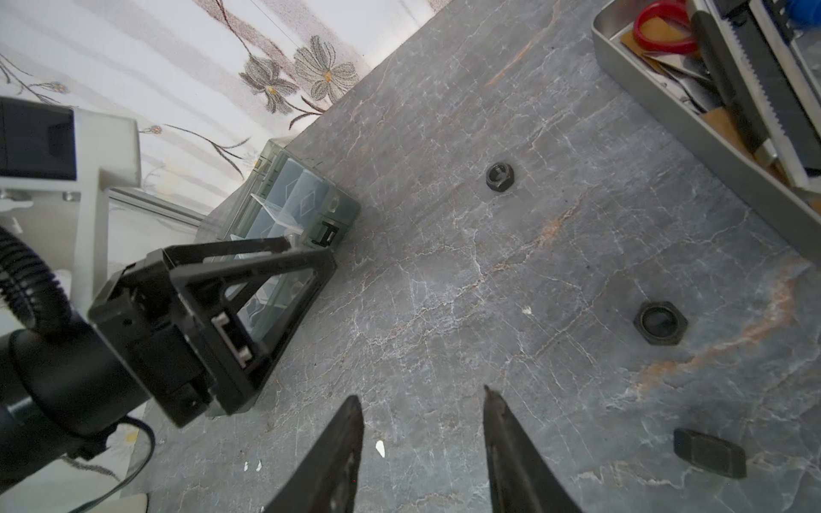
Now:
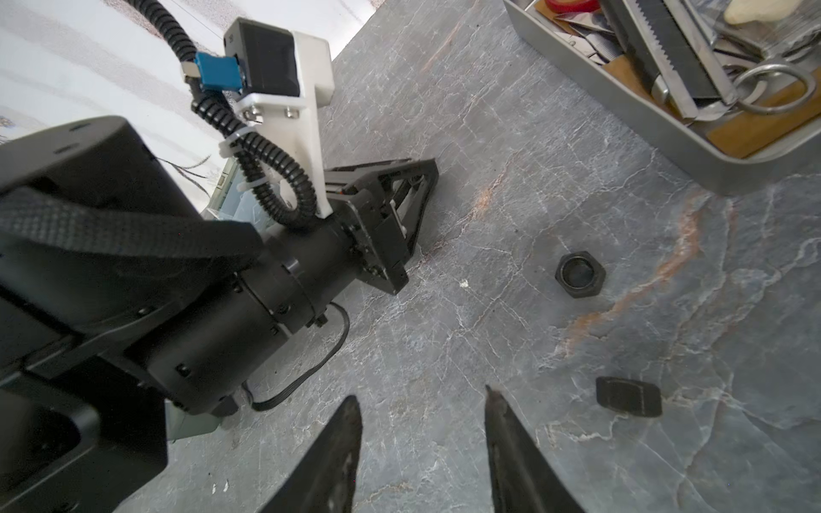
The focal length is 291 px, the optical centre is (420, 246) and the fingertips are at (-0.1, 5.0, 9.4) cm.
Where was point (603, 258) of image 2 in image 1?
[685, 310]
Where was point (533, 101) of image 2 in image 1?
[613, 137]
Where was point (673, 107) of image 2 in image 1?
[780, 172]
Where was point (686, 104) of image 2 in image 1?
[796, 173]
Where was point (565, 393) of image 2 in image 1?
[634, 436]
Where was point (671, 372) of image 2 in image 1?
[753, 434]
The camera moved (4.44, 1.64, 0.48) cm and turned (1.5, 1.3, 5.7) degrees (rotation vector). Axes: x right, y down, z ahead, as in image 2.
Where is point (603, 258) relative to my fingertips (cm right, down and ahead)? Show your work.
Same point in image 1: (685, 310)
Lens distortion: small
Corrected for the turn = (685, 310) rotated by (-1.5, -1.3, -5.7) degrees = (680, 291)
Shift in x = 680 - 603 = 77 px
Pixels from centre = 680 - 420 = 260 px
Depth = (focal length * move right - pixels from centre * move ahead) / shift = (291 * 4.44 - 260 * 0.48) / 77 = (1292.04 - 124.8) / 77 = 1167.24 / 77 = 15.2 cm
Right of the camera = (x - centre x) * depth / focal length = (603 - 420) * 15.2 / 291 = 9.6 cm
Down from the camera = (y - centre y) * depth / focal length = (258 - 246) * 15.2 / 291 = 0.6 cm
From the fingertips = (right, down, depth) - fingertips = (9.6, 0.6, 15.2) - (-0.1, 5.0, 9.4) = (9.7, -4.4, 5.8) cm
Between the fingers? no
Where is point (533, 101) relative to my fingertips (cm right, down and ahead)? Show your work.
Same point in image 1: (613, 137)
Lens distortion: small
Corrected for the turn = (613, 137) rotated by (-1.5, -1.3, -5.7) degrees = (591, 129)
Shift in x = 591 - 533 = 58 px
Pixels from centre = 591 - 420 = 171 px
Depth = (focal length * move right - pixels from centre * move ahead) / shift = (291 * 4.44 - 171 * 0.48) / 58 = (1292.04 - 82.08) / 58 = 1209.96 / 58 = 20.9 cm
Right of the camera ≈ 8.1 cm
Down from the camera ≈ -9.7 cm
From the fingertips = (right, down, depth) - fingertips = (8.1, -9.7, 20.9) - (-0.1, 5.0, 9.4) = (8.2, -14.7, 11.5) cm
Between the fingers? no
